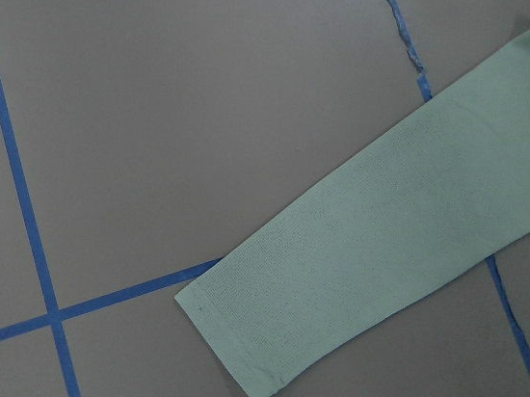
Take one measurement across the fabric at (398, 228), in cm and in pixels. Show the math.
Real size ≈ 14.5 cm
Edge pixels: (349, 160), (441, 286)
Size in the image = √((441 - 349)² + (286 - 160)²) = 156 px
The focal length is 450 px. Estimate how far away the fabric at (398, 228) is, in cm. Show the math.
Distance from the camera = focal length · real size / size in the image = 450 · 14.5 / 156 = 41.8 cm
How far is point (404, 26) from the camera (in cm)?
45.9
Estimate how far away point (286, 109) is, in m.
0.440
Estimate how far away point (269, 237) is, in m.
0.420
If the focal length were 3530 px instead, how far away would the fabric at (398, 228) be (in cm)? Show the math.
Distance from the camera = focal length · real size / size in the image = 3530 · 14.5 / 156 = 328.1 cm
